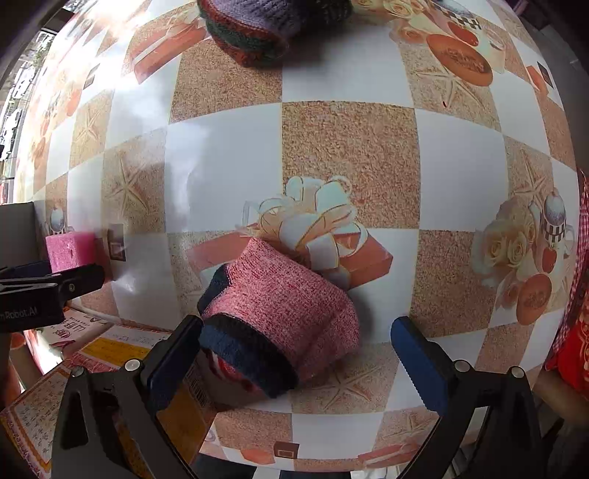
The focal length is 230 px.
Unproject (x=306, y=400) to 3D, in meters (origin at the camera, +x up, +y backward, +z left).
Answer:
(-0.097, -0.126, -0.006)

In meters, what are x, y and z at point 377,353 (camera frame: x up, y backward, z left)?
(-0.058, -0.115, -0.046)

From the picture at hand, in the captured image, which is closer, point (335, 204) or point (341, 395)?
point (335, 204)

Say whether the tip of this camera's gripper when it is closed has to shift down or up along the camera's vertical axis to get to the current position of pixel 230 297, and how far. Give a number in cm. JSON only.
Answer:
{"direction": "up", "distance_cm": 1.9}

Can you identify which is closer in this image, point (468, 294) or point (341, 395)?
point (468, 294)

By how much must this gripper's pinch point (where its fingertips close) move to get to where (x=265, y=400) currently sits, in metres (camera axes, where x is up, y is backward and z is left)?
(-0.064, -0.001, 0.023)

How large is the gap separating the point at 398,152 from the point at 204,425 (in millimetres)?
206

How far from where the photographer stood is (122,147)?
0.343 feet

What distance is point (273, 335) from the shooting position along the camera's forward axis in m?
0.07

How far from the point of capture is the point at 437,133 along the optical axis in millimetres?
88

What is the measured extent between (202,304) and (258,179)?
6.5 cm

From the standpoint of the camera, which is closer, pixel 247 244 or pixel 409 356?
pixel 409 356

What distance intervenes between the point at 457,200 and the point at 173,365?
0.15 metres

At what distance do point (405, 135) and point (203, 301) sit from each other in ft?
0.42

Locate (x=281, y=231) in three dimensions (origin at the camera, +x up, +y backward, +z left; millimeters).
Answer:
(10, -106, 7)

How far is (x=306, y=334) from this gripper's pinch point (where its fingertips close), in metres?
0.05

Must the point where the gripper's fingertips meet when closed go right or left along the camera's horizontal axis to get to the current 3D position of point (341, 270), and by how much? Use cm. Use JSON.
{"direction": "right", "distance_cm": 2.0}

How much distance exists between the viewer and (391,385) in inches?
4.67

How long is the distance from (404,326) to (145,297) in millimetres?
153

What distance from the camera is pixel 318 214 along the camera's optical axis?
0.337 ft

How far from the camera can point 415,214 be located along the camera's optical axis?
9.8 cm

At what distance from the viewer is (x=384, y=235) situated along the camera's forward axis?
10.2cm

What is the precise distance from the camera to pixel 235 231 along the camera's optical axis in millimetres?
108

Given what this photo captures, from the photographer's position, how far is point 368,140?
93mm

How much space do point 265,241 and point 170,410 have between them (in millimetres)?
110
